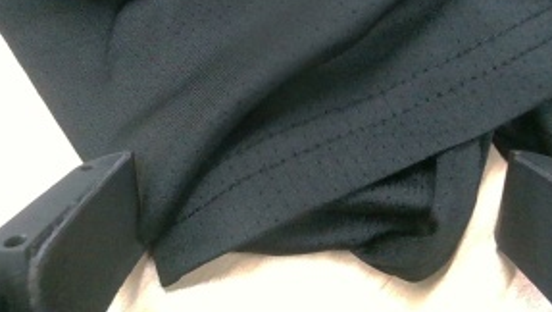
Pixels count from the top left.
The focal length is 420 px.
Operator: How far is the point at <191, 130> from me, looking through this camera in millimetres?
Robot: 90 millimetres
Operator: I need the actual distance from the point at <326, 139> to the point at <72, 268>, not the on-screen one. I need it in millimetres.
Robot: 53 millimetres
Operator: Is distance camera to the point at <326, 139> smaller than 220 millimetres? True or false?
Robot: true
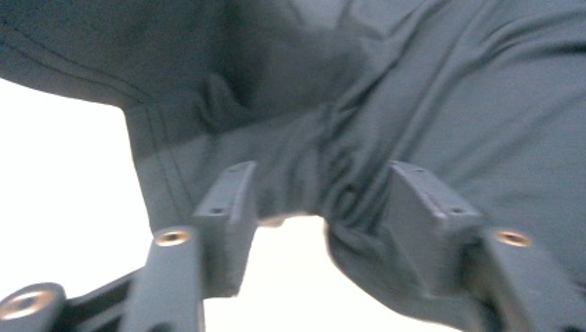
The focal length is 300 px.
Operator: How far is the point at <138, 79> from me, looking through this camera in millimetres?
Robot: 126 millimetres
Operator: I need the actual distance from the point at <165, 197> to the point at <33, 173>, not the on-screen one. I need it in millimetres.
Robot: 69 millimetres
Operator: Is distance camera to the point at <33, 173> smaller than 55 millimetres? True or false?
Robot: false
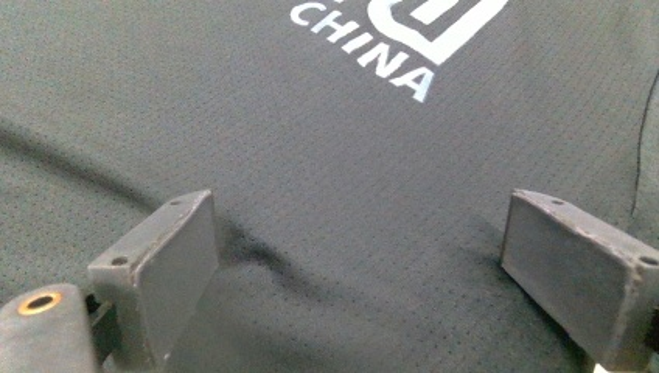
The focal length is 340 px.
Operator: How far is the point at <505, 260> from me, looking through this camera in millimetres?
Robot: 91 millimetres
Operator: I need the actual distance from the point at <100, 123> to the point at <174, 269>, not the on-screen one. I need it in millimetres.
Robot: 104 millimetres
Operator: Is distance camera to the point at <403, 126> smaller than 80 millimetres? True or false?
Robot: false
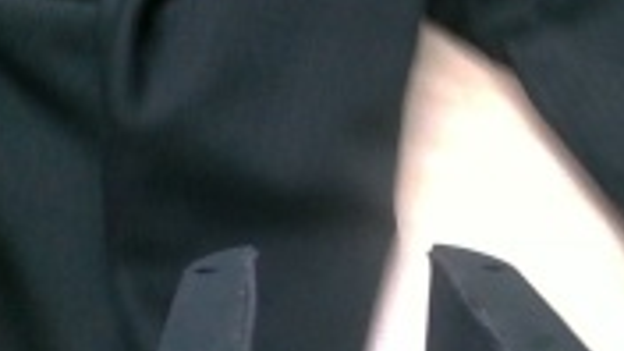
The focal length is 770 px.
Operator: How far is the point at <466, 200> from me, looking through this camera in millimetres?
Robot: 151 millimetres
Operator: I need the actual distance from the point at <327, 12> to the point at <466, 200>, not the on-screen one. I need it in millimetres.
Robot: 52 millimetres
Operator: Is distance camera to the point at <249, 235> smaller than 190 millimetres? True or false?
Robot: true
